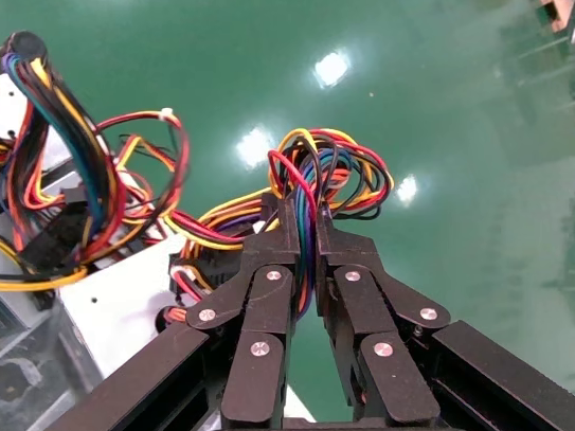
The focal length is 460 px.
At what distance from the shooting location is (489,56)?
372.7 cm

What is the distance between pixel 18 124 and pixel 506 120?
13.257 ft

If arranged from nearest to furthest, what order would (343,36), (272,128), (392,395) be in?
(392,395) → (272,128) → (343,36)

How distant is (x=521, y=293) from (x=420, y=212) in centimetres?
134.9

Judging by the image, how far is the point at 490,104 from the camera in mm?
3567

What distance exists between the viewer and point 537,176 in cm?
401.4

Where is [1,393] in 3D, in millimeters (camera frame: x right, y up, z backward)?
(-153, -95, -241)

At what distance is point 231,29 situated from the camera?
5.776 ft

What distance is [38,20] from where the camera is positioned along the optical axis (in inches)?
48.79

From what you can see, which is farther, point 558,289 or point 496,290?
point 558,289

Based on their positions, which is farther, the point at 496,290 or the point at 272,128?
the point at 496,290

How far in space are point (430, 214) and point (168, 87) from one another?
166.5 centimetres

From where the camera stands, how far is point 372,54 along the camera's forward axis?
2460 mm

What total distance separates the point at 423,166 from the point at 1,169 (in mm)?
2577

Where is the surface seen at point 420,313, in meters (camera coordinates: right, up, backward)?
(0.029, -0.022, -0.103)

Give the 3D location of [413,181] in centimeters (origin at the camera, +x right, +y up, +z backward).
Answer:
(68.4, 18.5, -254.0)

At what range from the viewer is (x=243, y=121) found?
5.637ft

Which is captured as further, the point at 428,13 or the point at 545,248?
the point at 545,248

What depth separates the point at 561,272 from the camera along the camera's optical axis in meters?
3.978

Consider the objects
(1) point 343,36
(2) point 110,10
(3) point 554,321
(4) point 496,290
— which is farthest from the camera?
(3) point 554,321

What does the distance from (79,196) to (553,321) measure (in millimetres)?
4123

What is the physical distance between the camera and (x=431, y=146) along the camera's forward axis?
9.050ft

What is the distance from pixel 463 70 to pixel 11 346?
3.543 m
